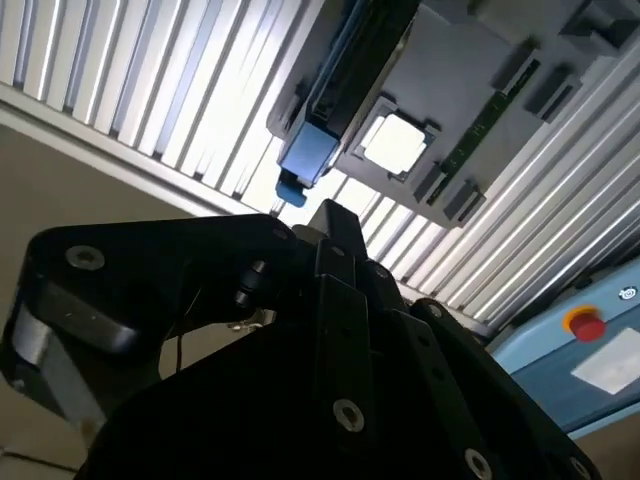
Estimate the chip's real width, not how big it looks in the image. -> From the image, the width of the chip is estimated at 0.043 m.
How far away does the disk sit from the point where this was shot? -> The distance from the camera to the disk is 0.193 m.
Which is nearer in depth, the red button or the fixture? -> Looking at the red button and the fixture, the camera sits closer to the fixture.
